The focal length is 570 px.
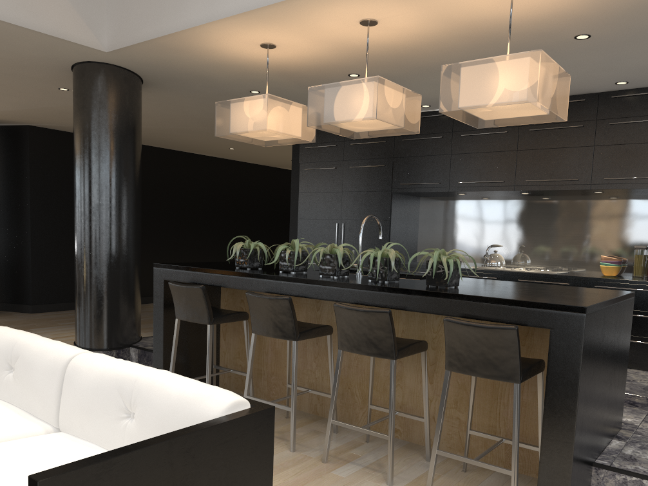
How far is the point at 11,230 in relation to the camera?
8459mm

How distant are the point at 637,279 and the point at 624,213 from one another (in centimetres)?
86

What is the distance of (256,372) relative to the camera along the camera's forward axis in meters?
4.50

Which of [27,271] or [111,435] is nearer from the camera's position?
[111,435]

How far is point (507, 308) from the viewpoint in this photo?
269 centimetres

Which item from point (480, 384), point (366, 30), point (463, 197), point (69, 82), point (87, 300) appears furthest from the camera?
point (463, 197)

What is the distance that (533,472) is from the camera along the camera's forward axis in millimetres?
3151

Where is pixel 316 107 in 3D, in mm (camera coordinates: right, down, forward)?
(-48, -874, 3795)

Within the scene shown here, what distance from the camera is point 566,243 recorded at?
20.2 ft

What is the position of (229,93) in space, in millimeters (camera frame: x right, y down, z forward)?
(-964, -1524, 5976)

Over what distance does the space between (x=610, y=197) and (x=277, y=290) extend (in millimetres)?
4044

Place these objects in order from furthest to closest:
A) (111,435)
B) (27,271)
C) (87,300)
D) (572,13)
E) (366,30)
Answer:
(27,271) → (87,300) → (366,30) → (572,13) → (111,435)

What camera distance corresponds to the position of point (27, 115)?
765 centimetres

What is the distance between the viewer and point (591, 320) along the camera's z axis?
257 cm

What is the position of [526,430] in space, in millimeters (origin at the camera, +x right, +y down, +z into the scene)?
(1165, 1078, 3183)

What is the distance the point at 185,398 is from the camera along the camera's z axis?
74.7 inches

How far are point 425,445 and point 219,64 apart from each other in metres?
3.52

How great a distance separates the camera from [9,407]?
256 centimetres

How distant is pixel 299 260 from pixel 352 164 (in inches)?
133

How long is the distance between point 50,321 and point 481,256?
19.0 ft

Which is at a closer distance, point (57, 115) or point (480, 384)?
point (480, 384)

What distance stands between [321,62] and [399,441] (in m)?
3.06
